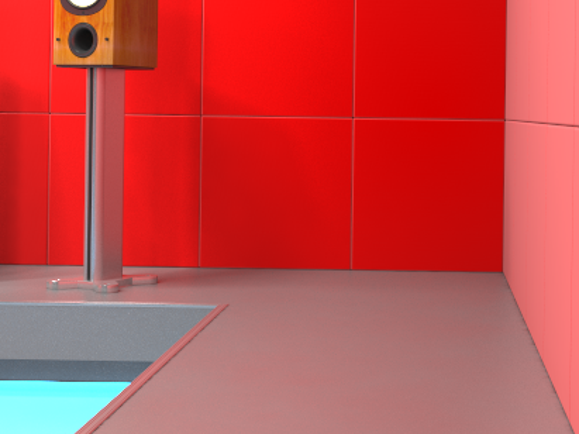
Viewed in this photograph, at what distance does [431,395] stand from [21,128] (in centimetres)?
230

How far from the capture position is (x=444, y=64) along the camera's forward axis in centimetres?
404

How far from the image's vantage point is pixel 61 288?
3693 mm

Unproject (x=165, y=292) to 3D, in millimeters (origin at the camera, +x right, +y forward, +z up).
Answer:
(-347, 3633, -210)

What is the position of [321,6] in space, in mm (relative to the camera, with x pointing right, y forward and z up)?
(105, 4070, 690)

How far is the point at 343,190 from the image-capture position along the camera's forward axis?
13.5 feet

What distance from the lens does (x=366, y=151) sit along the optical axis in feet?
13.4

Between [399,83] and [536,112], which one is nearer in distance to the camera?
[536,112]

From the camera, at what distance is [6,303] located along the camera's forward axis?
3446 millimetres

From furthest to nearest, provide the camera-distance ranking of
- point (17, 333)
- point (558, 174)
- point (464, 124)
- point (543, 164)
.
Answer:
1. point (464, 124)
2. point (17, 333)
3. point (543, 164)
4. point (558, 174)

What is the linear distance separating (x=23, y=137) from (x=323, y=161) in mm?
991

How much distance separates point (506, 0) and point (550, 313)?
71.0 inches

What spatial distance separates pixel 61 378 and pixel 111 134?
705 millimetres

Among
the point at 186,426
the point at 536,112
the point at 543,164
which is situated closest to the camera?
the point at 186,426

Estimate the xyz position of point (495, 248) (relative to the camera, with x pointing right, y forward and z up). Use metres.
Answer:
(0.67, 4.07, -0.11)

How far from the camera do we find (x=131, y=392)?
235 cm

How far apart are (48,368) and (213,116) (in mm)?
991

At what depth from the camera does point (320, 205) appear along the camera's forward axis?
4128 mm

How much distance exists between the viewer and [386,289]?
369 centimetres

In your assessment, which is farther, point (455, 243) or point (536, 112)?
point (455, 243)

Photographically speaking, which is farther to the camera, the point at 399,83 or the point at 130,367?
the point at 399,83

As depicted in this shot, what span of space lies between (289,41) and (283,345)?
60.7 inches

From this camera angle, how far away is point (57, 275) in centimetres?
400
